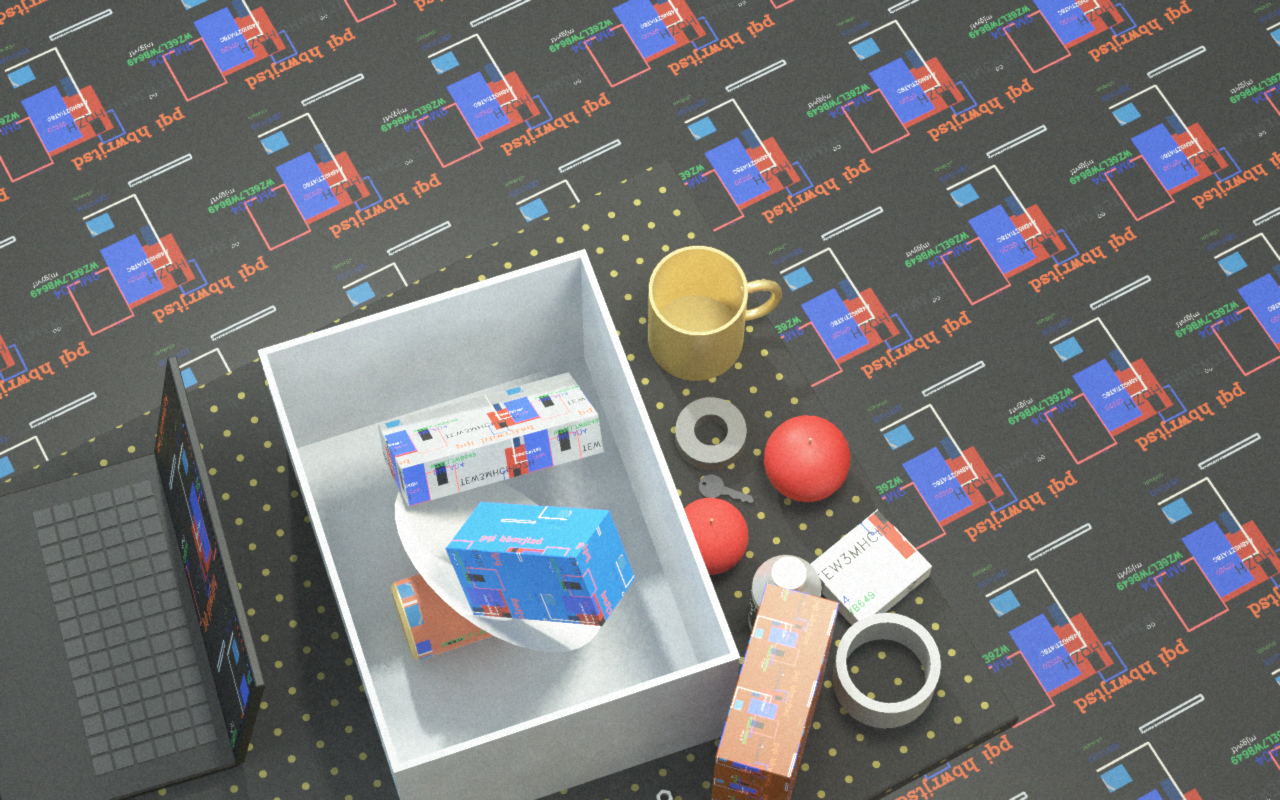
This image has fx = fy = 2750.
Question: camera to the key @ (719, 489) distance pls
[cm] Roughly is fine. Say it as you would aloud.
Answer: Two hundred fifty-seven centimetres

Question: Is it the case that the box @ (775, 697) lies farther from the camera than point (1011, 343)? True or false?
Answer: False

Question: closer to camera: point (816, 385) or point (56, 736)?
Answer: Point (56, 736)

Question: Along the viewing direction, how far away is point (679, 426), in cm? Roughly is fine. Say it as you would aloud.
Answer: Two hundred fifty-eight centimetres

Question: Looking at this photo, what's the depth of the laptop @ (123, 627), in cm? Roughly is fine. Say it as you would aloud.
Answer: Two hundred fifty-one centimetres

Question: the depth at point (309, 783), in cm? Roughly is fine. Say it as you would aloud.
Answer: Two hundred forty-six centimetres

